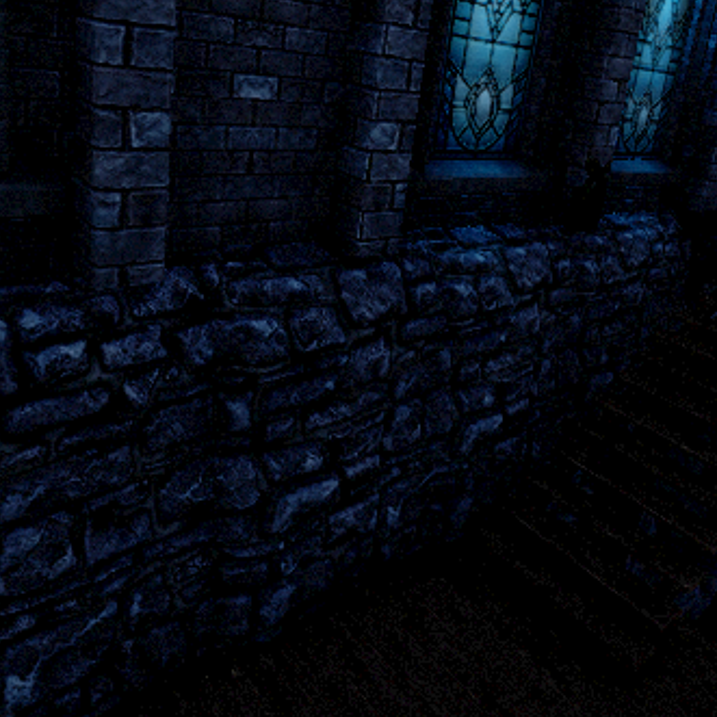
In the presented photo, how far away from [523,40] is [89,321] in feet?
15.4

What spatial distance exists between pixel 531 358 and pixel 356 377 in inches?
95.7

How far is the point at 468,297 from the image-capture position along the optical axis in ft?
21.0

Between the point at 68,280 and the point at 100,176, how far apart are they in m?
0.83

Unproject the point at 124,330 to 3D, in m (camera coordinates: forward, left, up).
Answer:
(4.80, 1.49, 0.23)

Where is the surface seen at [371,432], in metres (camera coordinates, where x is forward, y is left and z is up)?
(6.20, -0.15, -0.58)

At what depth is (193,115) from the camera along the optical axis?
15.7 ft

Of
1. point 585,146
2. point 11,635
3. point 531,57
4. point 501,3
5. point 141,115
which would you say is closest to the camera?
point 141,115

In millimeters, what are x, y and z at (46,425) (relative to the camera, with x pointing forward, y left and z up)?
(4541, 1805, -340)

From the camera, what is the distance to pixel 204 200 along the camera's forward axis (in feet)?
16.8

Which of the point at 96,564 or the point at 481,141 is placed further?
the point at 481,141

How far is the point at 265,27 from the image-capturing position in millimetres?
4761

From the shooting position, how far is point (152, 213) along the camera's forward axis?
449cm

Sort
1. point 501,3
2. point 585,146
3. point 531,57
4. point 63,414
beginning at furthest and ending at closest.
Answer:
point 585,146 → point 531,57 → point 501,3 → point 63,414

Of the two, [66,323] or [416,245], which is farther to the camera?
[416,245]

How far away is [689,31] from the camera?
7942 millimetres

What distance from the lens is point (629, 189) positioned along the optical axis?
8.42 metres

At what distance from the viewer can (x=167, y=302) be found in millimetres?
4974

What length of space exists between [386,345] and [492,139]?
2.46m

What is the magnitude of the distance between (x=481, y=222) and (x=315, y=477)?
3.02m

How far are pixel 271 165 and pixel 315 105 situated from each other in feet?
1.93

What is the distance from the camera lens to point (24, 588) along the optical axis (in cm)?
485

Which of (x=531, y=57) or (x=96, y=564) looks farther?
(x=531, y=57)
